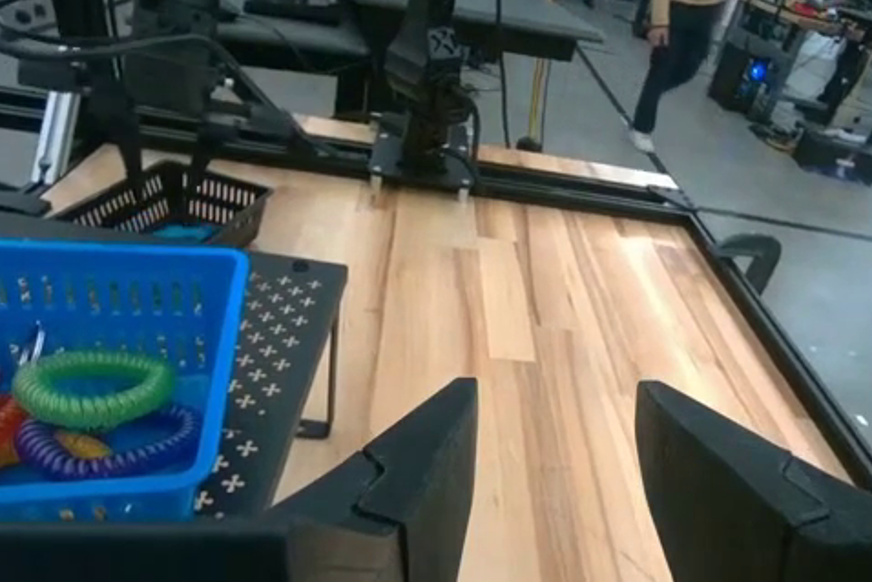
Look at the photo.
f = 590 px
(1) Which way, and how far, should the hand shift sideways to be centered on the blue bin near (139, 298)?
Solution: 15.6 cm left to line up with the blue bin near (139, 298).
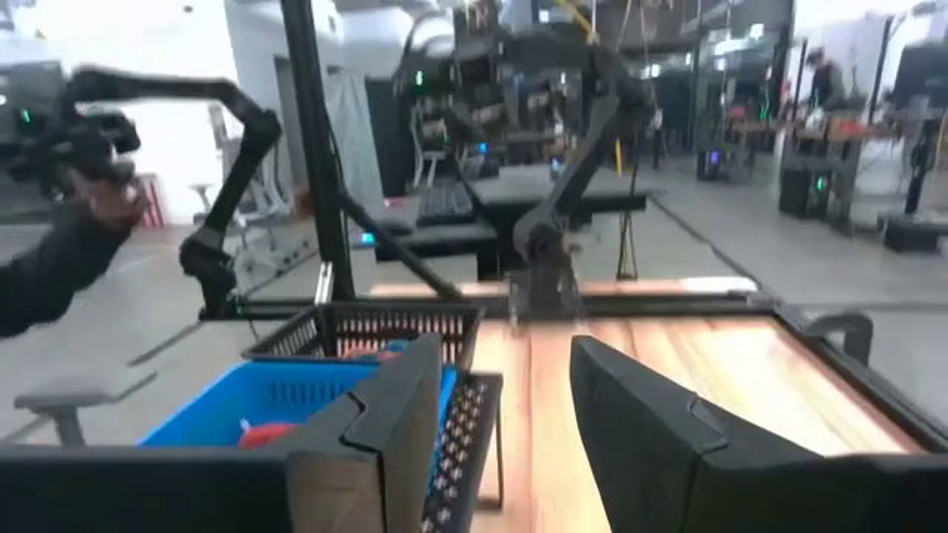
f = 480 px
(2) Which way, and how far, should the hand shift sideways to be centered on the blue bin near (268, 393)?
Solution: 14.5 cm left to line up with the blue bin near (268, 393).
